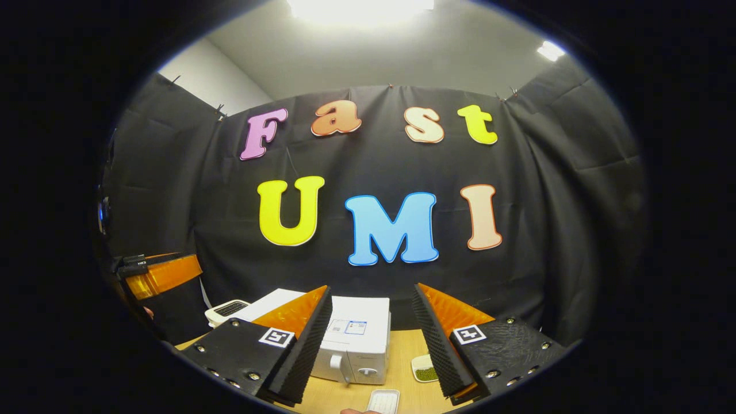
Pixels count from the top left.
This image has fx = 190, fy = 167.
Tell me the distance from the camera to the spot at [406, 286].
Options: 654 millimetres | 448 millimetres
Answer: 654 millimetres
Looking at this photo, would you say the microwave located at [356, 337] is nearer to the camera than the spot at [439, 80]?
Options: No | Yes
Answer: Yes
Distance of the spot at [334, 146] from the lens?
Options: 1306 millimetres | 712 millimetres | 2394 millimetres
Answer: 712 millimetres
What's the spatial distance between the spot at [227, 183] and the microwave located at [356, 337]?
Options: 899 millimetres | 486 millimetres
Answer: 899 millimetres
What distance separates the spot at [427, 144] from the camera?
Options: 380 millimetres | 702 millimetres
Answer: 702 millimetres
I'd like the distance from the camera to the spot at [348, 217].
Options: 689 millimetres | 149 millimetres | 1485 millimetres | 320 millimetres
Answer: 689 millimetres
